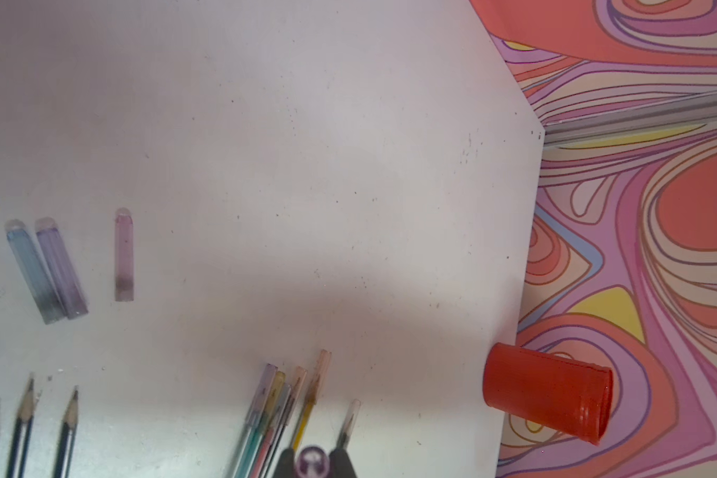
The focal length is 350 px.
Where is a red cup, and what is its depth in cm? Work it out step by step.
Pixel: (556, 391)
Edge pixels: (539, 423), (557, 356)
Size in pixels = √((557 - 539)² + (423 - 356)²) = 69 px
Physical size ≈ 9.8 cm
Distance from the camera = focal length · physical size / size in pixels = 350 · 9.8 / 69 = 49.7 cm
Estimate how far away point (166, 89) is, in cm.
22.3
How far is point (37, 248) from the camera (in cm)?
18.4
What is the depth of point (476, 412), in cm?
57.3
